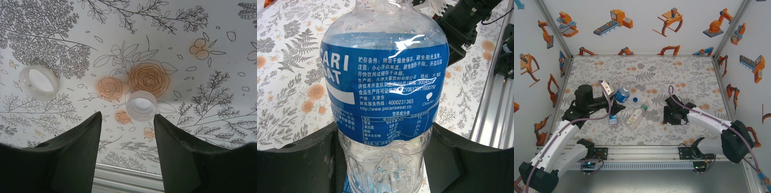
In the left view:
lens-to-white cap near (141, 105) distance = 0.157 metres
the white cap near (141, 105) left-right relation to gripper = right
